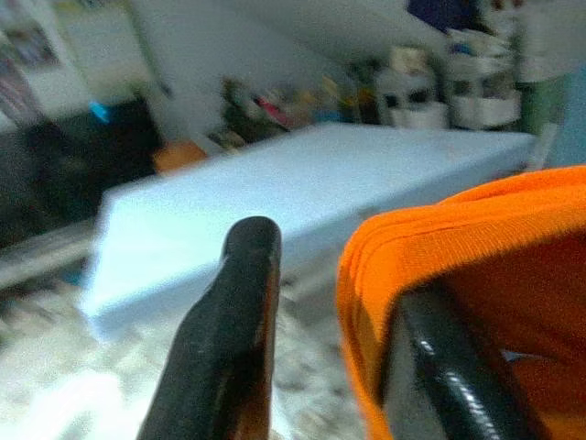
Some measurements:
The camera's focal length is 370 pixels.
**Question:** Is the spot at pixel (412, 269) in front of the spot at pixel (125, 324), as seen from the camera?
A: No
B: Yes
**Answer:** B

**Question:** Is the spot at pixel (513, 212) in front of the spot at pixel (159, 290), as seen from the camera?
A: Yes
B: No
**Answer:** A

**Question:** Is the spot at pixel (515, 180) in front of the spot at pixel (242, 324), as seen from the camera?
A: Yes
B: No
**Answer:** B

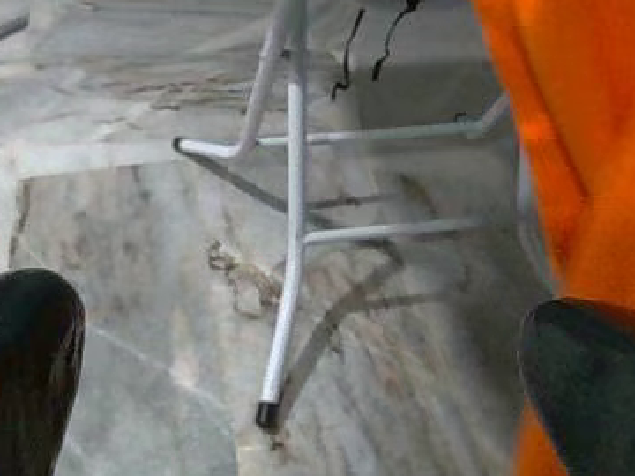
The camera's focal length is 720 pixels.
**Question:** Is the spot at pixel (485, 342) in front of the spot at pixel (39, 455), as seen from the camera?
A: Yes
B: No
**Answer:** B

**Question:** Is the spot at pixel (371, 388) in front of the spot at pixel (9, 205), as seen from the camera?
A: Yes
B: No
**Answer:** A

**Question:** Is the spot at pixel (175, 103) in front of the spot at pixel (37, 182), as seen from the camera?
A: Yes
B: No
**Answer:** B

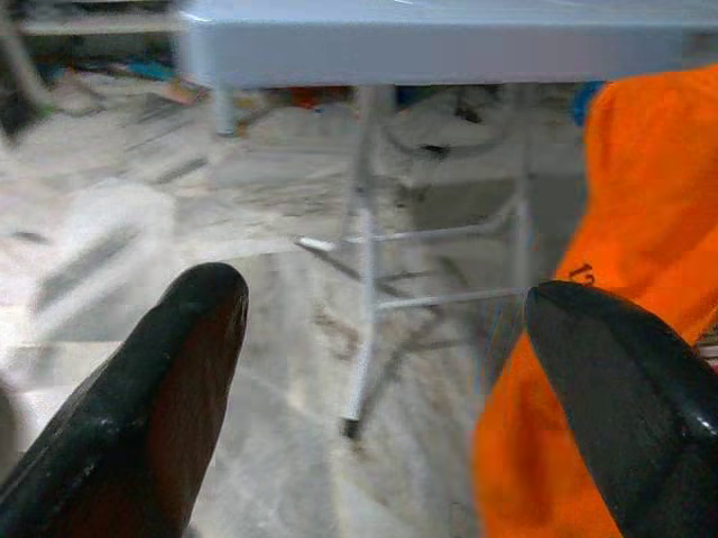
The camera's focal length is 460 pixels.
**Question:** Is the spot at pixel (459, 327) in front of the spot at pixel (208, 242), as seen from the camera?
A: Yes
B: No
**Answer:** A

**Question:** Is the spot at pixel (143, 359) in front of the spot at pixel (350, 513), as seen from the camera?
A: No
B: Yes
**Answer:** B

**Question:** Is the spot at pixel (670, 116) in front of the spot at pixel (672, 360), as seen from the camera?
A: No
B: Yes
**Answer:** A

